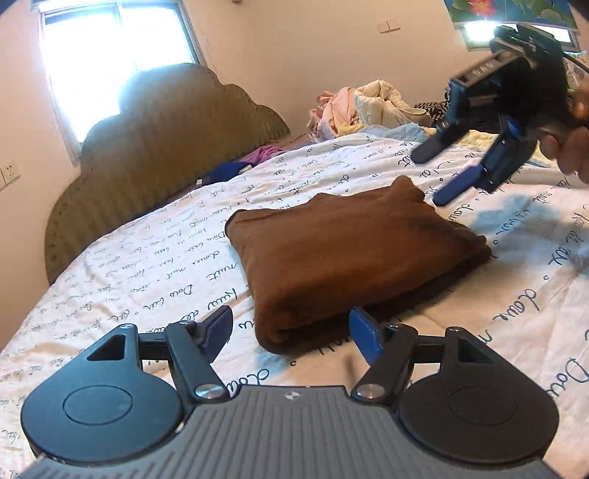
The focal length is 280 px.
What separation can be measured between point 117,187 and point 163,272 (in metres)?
1.00

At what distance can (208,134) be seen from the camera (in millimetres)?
1600

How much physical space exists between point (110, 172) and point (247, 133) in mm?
1095

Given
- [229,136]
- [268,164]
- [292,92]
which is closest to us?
[268,164]

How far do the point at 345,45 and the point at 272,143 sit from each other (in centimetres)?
104.8

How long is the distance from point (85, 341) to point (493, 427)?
43.0 cm

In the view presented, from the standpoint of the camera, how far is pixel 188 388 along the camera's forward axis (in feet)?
0.20

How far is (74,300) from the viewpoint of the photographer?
417 millimetres

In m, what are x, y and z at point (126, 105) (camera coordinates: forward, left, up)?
(1.122, 0.860, 0.763)

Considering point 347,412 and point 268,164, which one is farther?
point 268,164

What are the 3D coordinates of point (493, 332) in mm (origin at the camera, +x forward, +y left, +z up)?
(140, -135, -55)

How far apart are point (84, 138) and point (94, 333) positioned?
1170 millimetres

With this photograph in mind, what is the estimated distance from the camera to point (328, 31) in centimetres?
171.6

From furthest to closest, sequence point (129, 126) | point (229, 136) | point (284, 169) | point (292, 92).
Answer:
point (292, 92)
point (229, 136)
point (129, 126)
point (284, 169)

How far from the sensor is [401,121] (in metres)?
0.80

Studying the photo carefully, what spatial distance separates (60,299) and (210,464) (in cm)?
63.3

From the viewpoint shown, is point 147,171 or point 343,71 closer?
point 147,171

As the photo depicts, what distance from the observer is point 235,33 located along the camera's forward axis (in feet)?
5.95

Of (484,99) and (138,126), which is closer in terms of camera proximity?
(484,99)

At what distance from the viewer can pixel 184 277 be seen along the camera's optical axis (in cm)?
37.4

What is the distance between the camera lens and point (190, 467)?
3.6 cm

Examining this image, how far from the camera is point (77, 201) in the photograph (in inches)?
37.48

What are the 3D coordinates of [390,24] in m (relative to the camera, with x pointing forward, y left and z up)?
(1.461, -0.767, 1.714)
